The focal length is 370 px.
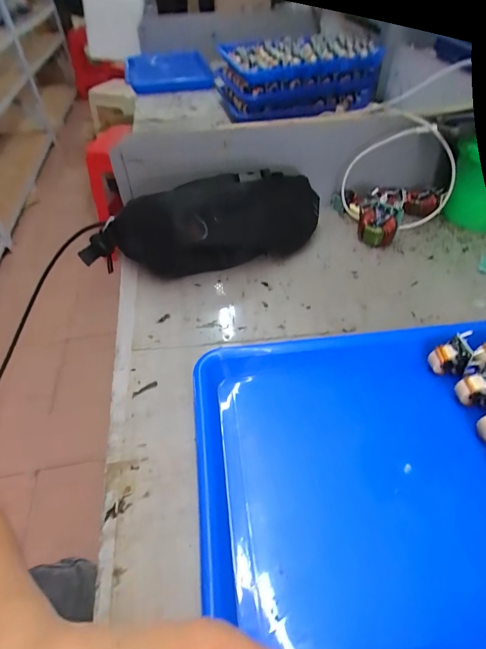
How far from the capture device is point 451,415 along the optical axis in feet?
1.069

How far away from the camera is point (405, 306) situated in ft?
1.403

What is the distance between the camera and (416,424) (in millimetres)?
323

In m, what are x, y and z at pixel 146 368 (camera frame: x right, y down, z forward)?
(-0.099, 0.045, 0.378)

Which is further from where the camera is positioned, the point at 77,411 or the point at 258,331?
the point at 77,411

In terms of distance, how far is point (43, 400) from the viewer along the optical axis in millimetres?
1287

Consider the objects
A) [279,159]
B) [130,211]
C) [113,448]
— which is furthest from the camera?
[279,159]

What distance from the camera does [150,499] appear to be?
0.952 feet

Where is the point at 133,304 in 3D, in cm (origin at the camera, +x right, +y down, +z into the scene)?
(-12.8, -2.3, 42.7)

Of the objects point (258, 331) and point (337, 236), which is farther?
point (337, 236)

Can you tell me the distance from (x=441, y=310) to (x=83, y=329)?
120.4cm

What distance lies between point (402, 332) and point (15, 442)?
1333 millimetres

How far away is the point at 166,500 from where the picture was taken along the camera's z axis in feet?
0.941

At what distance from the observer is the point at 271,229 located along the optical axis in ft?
1.587

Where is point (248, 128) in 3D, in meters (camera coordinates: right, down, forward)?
(0.007, -0.256, 0.478)

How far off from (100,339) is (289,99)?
100.8cm

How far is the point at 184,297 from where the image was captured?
44.7cm

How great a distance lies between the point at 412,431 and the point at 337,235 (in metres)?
0.299

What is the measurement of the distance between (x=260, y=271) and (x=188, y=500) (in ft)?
0.940

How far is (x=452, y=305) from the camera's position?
1.386 ft

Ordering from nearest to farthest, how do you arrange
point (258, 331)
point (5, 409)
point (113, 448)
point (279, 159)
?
point (113, 448)
point (258, 331)
point (279, 159)
point (5, 409)

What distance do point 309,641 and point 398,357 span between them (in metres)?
0.232

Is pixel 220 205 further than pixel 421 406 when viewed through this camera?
Yes
